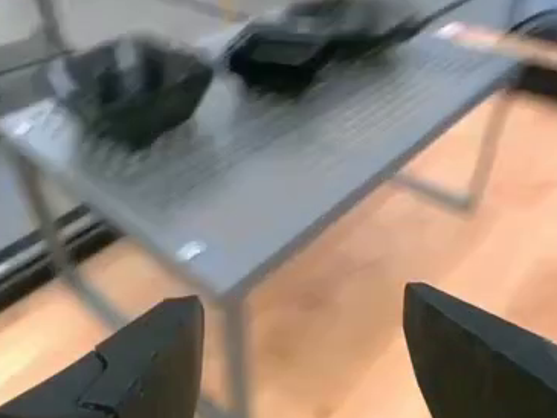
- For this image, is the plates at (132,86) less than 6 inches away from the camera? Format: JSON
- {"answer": false}
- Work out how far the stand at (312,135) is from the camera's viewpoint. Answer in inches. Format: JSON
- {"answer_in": 11.4}
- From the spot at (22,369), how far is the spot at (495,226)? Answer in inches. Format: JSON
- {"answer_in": 16.1}
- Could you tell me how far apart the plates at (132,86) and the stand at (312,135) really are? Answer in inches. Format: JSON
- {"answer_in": 4.4}
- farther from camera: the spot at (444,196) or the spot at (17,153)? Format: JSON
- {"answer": "spot at (444,196)"}
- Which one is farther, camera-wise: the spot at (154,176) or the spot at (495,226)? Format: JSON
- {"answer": "spot at (495,226)"}
